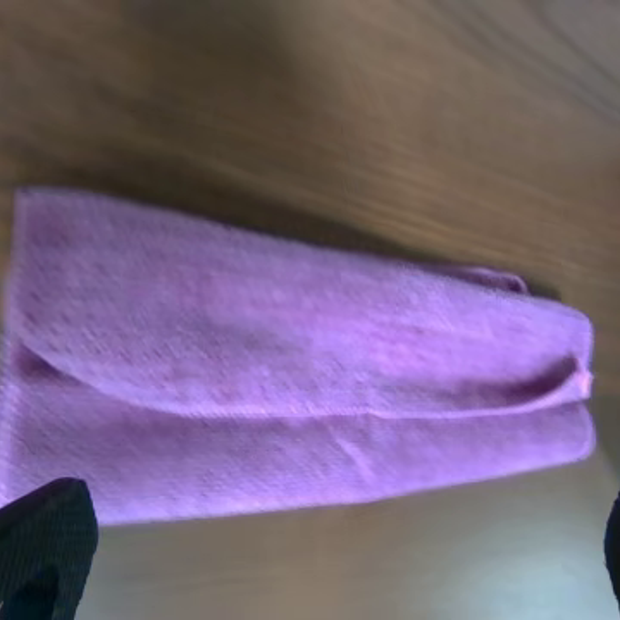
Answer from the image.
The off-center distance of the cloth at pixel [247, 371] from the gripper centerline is four centimetres left.
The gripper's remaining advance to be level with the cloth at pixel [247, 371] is ten centimetres.
